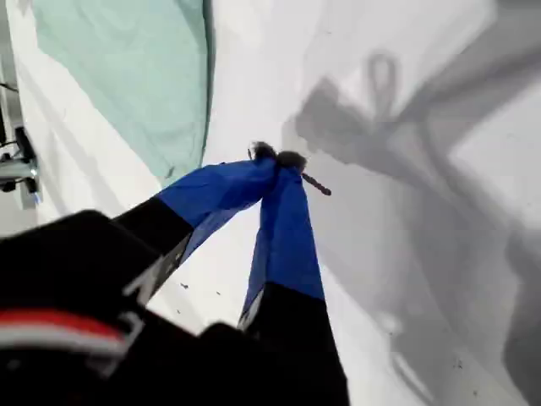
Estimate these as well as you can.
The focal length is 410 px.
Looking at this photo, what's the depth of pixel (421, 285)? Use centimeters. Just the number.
18.7
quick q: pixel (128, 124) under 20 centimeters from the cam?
No
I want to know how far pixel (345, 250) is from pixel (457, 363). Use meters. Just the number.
0.070
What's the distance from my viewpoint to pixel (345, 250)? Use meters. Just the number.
0.216
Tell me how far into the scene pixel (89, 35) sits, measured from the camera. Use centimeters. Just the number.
35.3
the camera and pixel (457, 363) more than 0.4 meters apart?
No
